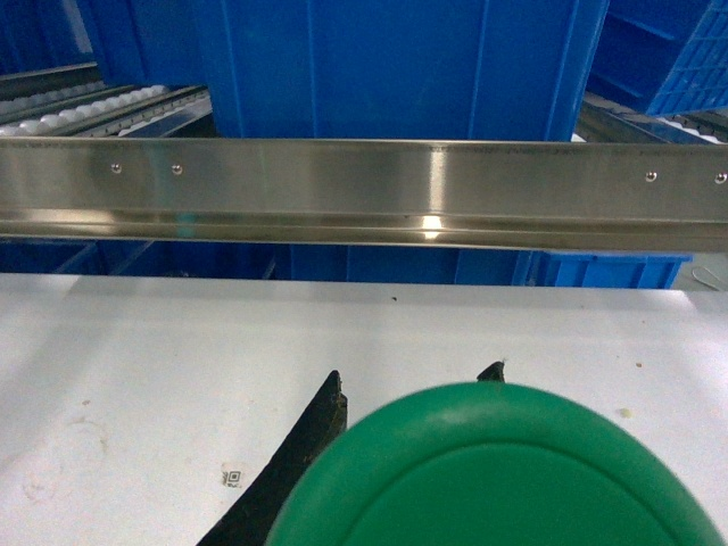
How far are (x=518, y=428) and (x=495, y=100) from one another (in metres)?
0.366

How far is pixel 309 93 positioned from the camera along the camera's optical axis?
0.378 m

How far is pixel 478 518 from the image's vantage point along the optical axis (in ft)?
0.201

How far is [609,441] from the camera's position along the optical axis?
0.221ft

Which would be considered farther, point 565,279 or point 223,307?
point 565,279

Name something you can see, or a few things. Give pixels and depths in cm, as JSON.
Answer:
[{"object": "green button", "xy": [501, 471], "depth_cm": 6.5}]

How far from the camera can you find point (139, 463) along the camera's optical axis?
0.349 metres

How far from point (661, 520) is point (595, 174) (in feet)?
1.220

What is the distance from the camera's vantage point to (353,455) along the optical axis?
67mm

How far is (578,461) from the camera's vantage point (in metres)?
0.065

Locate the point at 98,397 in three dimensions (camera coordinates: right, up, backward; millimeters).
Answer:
(-235, -98, -396)

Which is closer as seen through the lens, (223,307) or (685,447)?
(685,447)

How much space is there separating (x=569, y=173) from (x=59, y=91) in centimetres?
84.7

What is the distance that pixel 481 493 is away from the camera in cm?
6.3

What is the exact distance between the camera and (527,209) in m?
0.401

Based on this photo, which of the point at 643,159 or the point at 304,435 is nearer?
the point at 304,435

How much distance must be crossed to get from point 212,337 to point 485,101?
329mm

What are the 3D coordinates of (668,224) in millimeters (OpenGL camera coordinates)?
(265, 53, -408)
